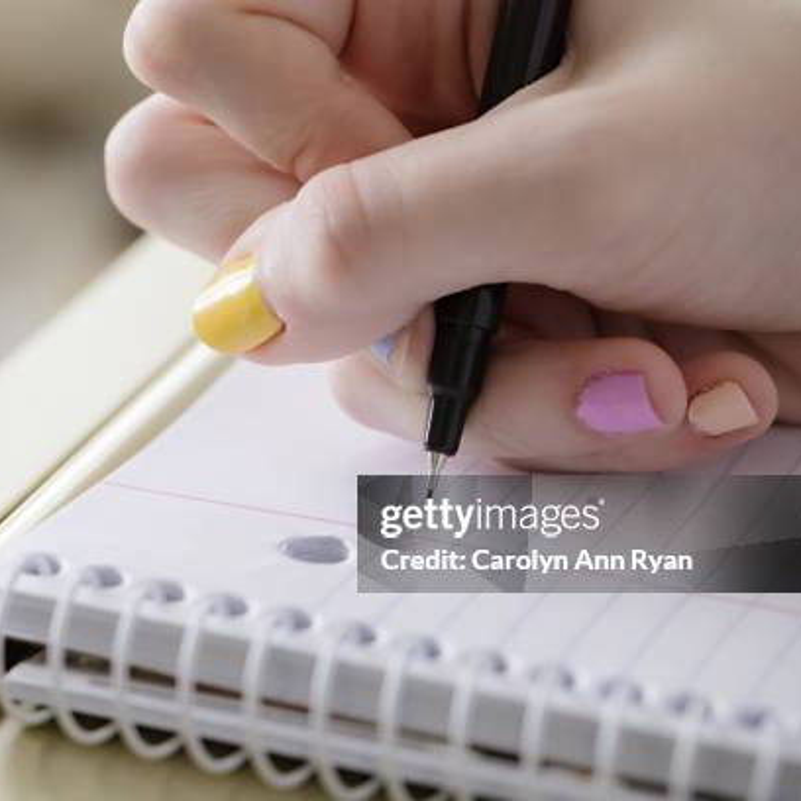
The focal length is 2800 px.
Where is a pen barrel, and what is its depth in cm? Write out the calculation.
Position in the image: (460, 360)
Edges: (436, 450), (478, 287)
Apparent size = sqrt((478 - 436)^2 + (450 - 287)^2) = 168 px
Physical size ≈ 2.3 cm
Depth = focal length * physical size / apparent size = 2800 * 2.3 / 168 = 38.3 cm
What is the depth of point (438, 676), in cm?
34.3
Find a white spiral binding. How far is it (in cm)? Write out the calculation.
Position in the image: (120, 668)
Edges: (136, 752), (142, 584)
Apparent size = sqrt((142 - 136)^2 + (752 - 584)^2) = 168 px
Physical size ≈ 2.2 cm
Depth = focal length * physical size / apparent size = 2800 * 2.2 / 168 = 36.7 cm
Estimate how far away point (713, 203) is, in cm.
37.8
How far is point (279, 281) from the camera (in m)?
0.37
